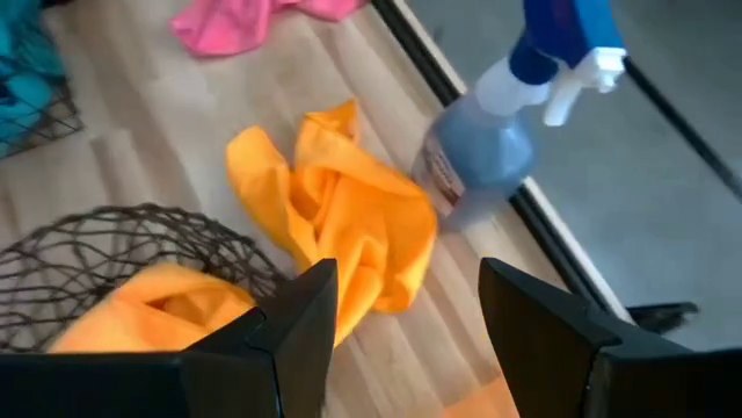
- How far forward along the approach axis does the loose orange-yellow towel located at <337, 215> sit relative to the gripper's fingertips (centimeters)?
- ~28.0 cm
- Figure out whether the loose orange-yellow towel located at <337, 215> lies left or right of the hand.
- left
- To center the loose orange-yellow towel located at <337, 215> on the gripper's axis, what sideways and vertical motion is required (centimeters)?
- left 5.1 cm / down 9.1 cm
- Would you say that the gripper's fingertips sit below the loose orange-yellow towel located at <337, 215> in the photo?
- yes
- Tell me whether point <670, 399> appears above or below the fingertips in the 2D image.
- below
